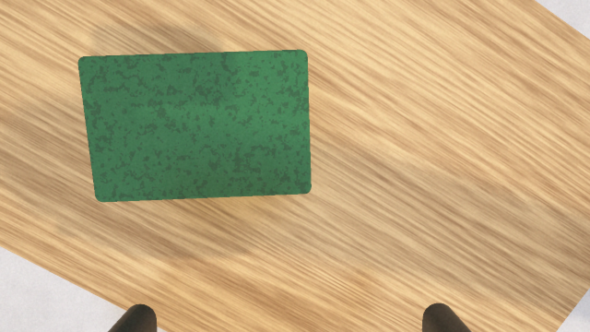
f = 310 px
Question: Please report the distance between the lens and the sponge at [197, 124].
(a) 4 centimeters
(b) 8 centimeters
(c) 25 centimeters
(d) 14 centimeters
Answer: (d)

Question: From the camera, how far is the surface at [430, 108]?
(a) 9 centimeters
(b) 17 centimeters
Answer: (b)

Question: What is the distance between the camera and the surface at [584, 177]?
(a) 18 centimeters
(b) 11 centimeters
Answer: (a)

Question: Distance of the surface at [398, 262] from the lens?
(a) 38 centimeters
(b) 19 centimeters
Answer: (b)

